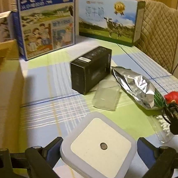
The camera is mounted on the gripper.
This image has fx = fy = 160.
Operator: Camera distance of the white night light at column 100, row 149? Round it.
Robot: Approximately 0.13 m.
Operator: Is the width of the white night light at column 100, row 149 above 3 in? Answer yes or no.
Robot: No.
